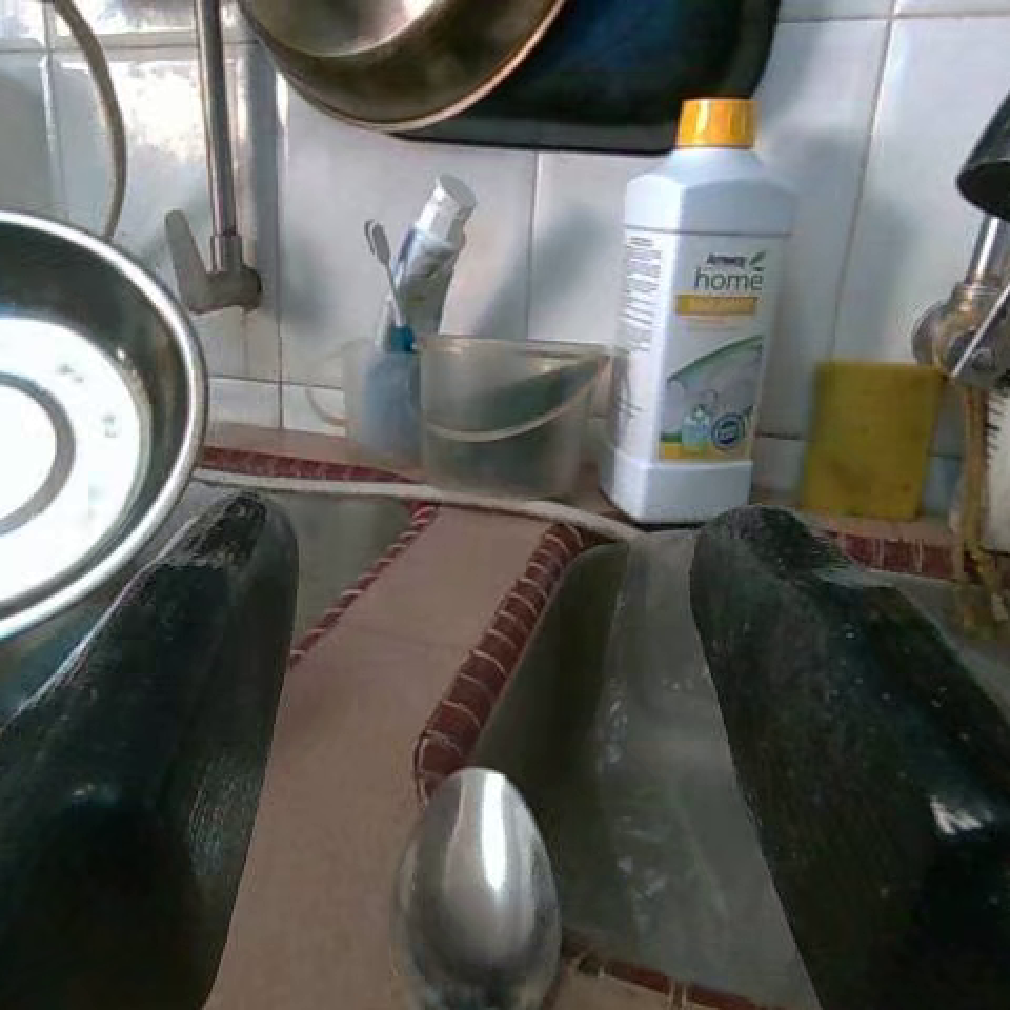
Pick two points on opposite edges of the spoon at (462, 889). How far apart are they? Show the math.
Real size ~ 4.1 cm
Endpoints: (396, 889), (556, 889)
Size in pixels = 556 - 396 = 160 px
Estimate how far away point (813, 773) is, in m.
0.07
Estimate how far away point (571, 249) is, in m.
0.55
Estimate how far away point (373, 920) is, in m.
0.22
